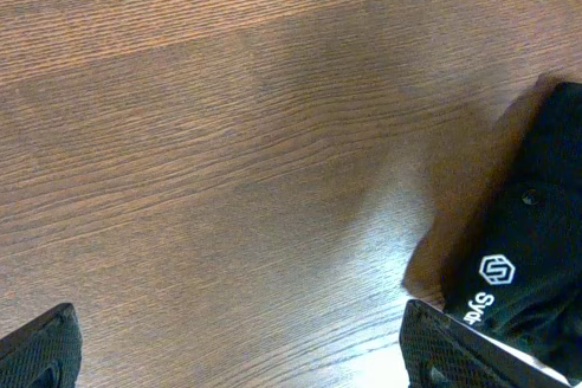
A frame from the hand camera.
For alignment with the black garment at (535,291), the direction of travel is right.
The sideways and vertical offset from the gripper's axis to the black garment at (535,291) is 22.5 cm to the right and 13.0 cm down.
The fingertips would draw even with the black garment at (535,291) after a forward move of 15.8 cm.
